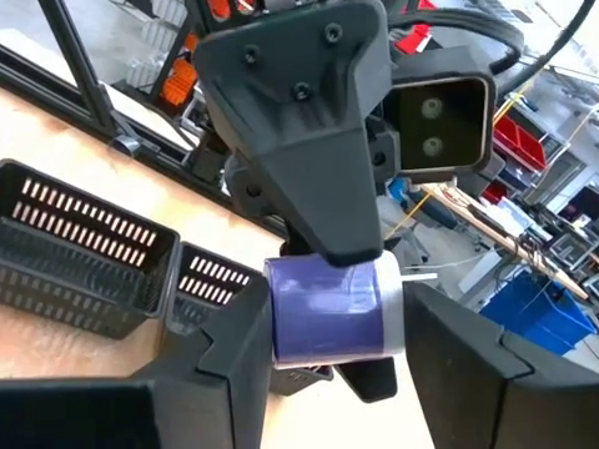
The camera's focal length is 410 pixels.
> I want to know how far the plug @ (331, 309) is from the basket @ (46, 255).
329 millimeters
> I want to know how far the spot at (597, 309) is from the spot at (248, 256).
6044 millimeters
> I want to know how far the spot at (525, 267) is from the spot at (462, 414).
3170 millimeters
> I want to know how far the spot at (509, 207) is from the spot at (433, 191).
908 millimeters
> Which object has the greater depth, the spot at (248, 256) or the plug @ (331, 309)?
The spot at (248, 256)
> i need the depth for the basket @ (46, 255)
330 millimeters
